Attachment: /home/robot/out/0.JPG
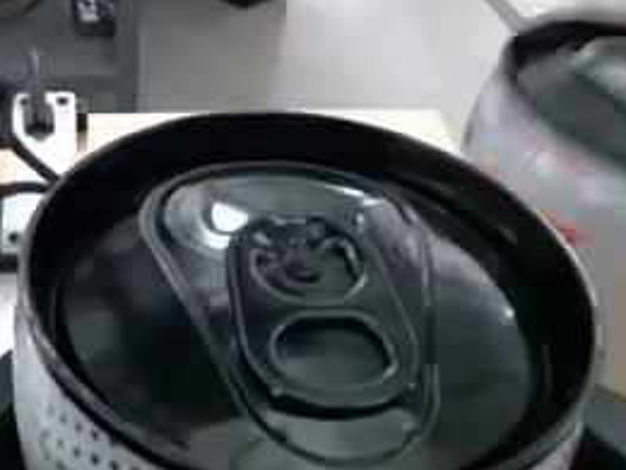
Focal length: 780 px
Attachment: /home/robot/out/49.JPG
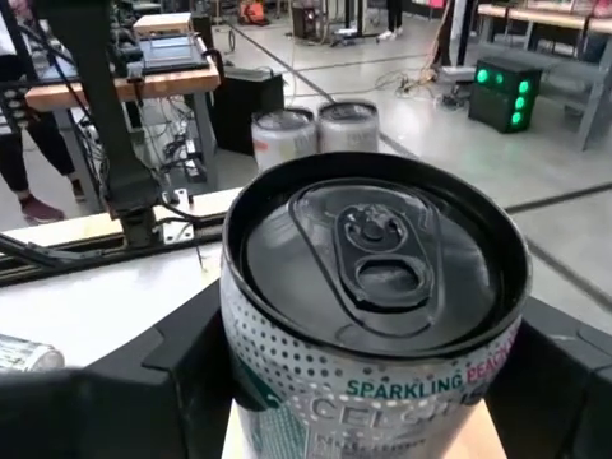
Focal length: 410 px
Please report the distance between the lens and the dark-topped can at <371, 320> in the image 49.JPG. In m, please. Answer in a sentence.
From where the picture was taken, the dark-topped can at <371, 320> in the image 49.JPG is about 0.07 m away.
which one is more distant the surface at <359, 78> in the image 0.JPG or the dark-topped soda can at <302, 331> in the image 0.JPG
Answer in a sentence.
Out of the surface at <359, 78> in the image 0.JPG and the dark-topped soda can at <302, 331> in the image 0.JPG, the one further from the camera is the surface at <359, 78> in the image 0.JPG.
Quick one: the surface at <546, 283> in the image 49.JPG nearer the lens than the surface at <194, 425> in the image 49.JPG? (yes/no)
No
